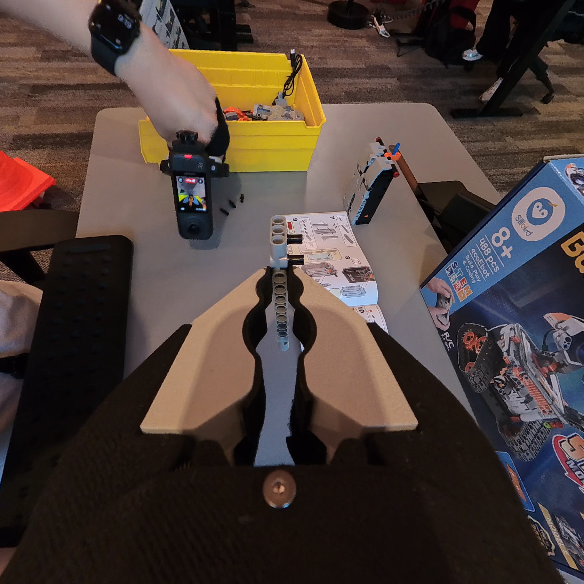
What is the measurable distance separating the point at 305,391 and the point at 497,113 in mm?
2828

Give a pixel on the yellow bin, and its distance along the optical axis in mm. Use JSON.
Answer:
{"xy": [276, 148], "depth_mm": 475}

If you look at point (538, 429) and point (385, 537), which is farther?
point (538, 429)

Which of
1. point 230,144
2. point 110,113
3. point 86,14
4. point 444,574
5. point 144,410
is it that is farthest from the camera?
point 110,113

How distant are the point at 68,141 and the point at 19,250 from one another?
1.452 meters

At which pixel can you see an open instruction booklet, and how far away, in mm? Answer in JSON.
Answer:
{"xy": [333, 260], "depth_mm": 429}

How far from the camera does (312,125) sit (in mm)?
496

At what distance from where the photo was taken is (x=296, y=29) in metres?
2.440

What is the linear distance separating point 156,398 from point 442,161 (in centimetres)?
70.4

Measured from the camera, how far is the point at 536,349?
266mm

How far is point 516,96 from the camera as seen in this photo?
7.467 feet

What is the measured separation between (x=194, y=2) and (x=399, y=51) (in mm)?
1810

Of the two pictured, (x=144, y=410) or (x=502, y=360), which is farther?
(x=502, y=360)

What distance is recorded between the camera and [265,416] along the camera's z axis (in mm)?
327

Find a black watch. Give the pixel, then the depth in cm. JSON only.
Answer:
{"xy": [114, 30], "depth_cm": 27.7}

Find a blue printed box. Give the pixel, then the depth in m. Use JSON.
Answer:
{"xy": [528, 321], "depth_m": 0.270}

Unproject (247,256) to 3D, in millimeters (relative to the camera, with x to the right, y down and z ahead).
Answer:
(-71, -55, 431)

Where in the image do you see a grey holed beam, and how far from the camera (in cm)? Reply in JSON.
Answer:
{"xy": [279, 296], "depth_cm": 14.3}

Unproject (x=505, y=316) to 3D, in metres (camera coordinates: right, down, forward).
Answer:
(0.218, 0.025, 0.294)

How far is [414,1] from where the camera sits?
3059 mm

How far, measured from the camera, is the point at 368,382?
2.96 inches

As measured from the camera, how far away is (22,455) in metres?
0.264
